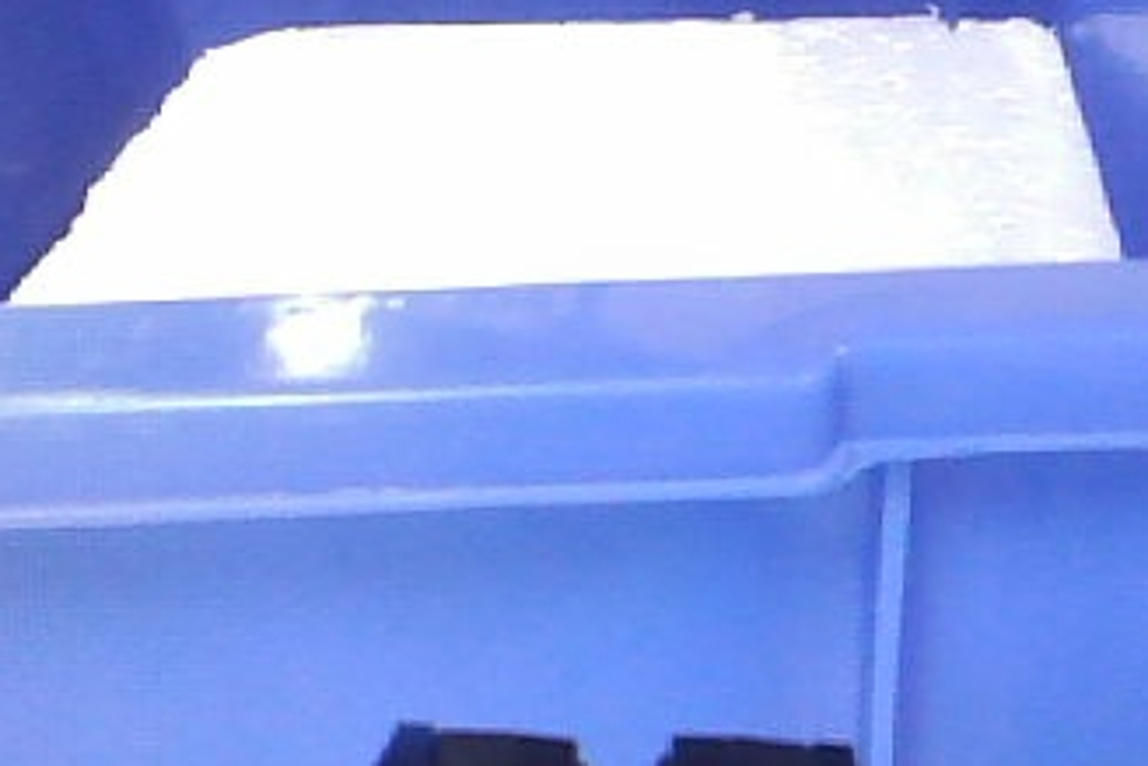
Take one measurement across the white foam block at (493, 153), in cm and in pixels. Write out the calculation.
Physical size: about 24.5 cm
Edge pixels: (108, 169), (1084, 129)
Apparent size = sqrt((1084 - 108)^2 + (169 - 129)^2) = 977 px
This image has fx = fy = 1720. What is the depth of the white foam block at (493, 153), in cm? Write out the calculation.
Depth = focal length * physical size / apparent size = 1720 * 24.5 / 977 = 43.1 cm
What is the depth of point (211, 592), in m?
0.207
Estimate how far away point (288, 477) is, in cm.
17.7
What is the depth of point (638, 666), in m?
0.216
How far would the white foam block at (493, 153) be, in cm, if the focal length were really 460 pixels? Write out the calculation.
Depth = focal length * physical size / apparent size = 460 * 24.5 / 977 = 11.5 cm
